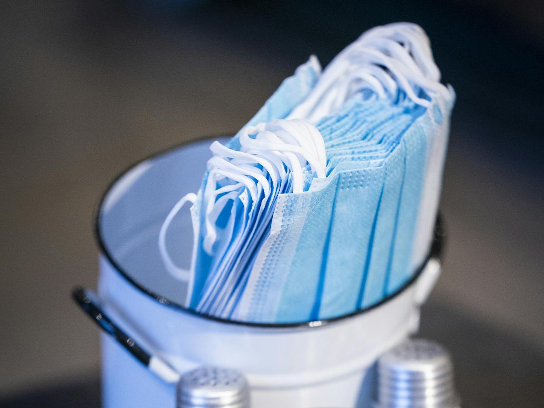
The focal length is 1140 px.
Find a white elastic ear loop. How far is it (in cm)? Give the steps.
Pixel: (162, 240)
Edges: (171, 275), (181, 197)
Apparent size = √((181 - 171)² + (275 - 197)²) = 79 px
Real size ≈ 3.5 cm
Distance from the camera = focal length × real size / apparent size = 1140 × 3.5 / 79 = 50.5 cm
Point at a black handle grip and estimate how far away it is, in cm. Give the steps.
Pixel: (108, 323)
Edges: (73, 289), (148, 363)
Apparent size = √((148 - 73)² + (363 - 289)²) = 105 px
Real size ≈ 4.7 cm
Distance from the camera = focal length × real size / apparent size = 1140 × 4.7 / 105 = 51.0 cm
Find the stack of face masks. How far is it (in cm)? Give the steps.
Pixel: (324, 188)
Edges: (221, 315), (429, 45)
Apparent size = √((429 - 221)² + (315 - 45)²) = 341 px
Real size ≈ 14.5 cm
Distance from the camera = focal length × real size / apparent size = 1140 × 14.5 / 341 = 48.5 cm
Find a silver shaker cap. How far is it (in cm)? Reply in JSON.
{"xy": [416, 381], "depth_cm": 49.1}
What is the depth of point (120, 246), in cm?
57.1
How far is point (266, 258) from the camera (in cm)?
46.6
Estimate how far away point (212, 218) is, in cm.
46.7
